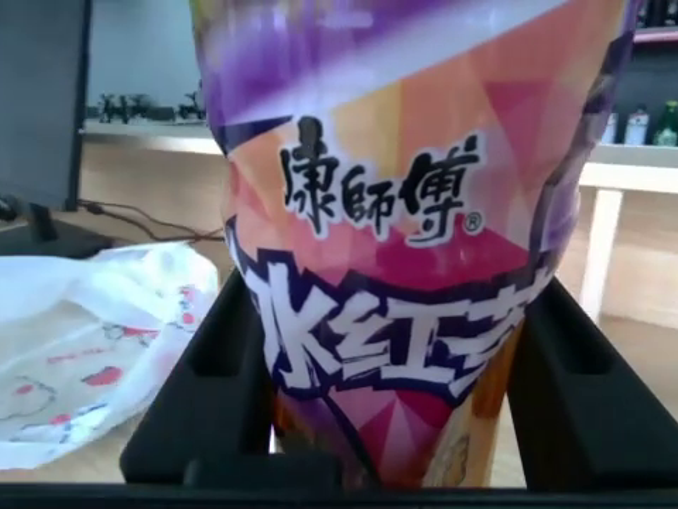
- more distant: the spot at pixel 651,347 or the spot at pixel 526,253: spot at pixel 651,347
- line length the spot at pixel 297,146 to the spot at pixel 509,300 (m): 0.04
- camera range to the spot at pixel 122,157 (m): 0.87
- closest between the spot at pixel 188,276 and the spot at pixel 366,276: spot at pixel 366,276
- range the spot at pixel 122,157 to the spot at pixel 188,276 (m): 0.49
